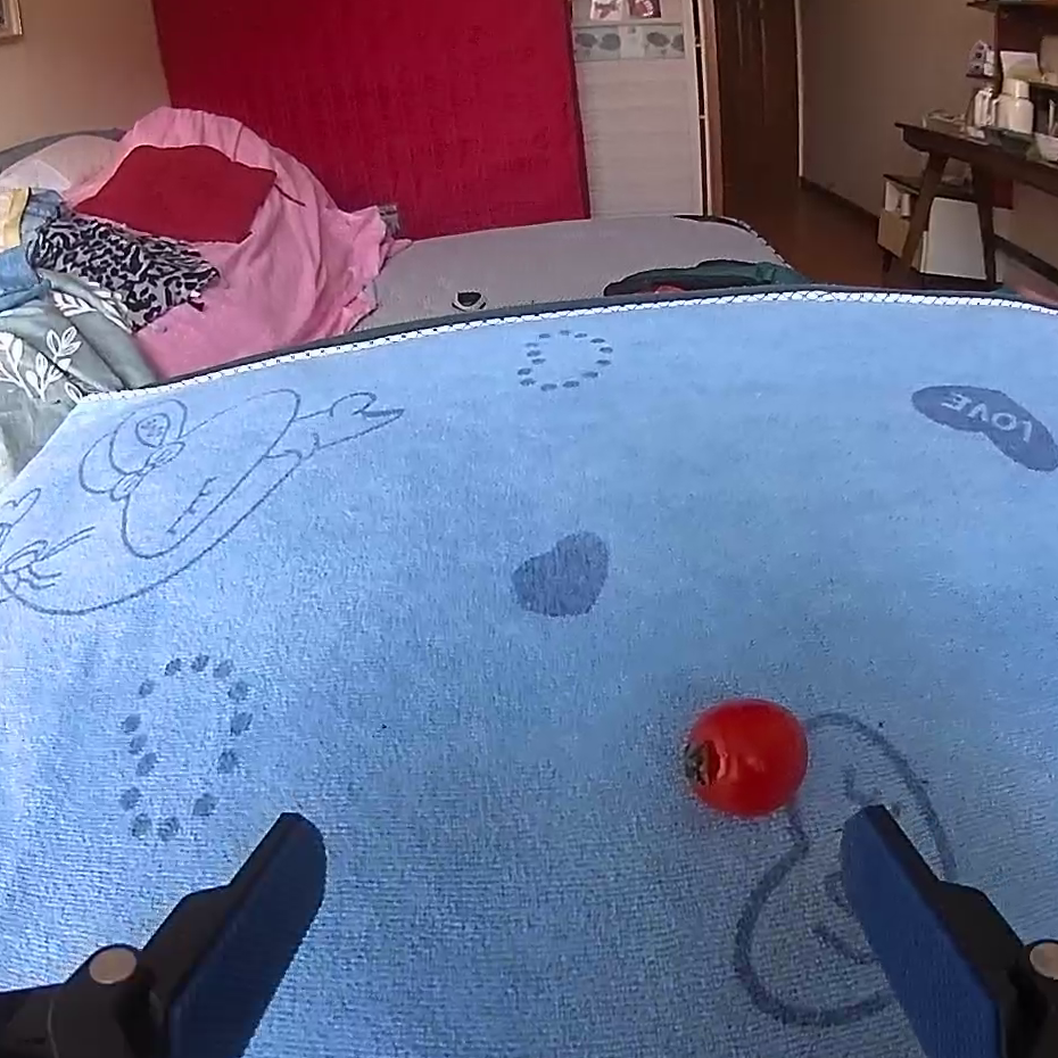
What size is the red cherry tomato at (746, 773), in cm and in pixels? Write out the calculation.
Physical span ≈ 2.8 cm
Endpoints: (746, 699), (746, 819)
Span in the image = 819 − 699 = 120 px
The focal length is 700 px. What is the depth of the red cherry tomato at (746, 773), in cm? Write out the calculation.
Depth = focal length × physical span ÷ span in the image = 700 × 2.8 ÷ 120 = 16.3 cm
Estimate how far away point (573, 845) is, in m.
0.161
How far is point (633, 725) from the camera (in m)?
0.183
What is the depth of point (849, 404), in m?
0.291
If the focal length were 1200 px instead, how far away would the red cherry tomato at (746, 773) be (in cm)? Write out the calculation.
Depth = focal length × physical span ÷ span in the image = 1200 × 2.8 ÷ 120 = 28.0 cm
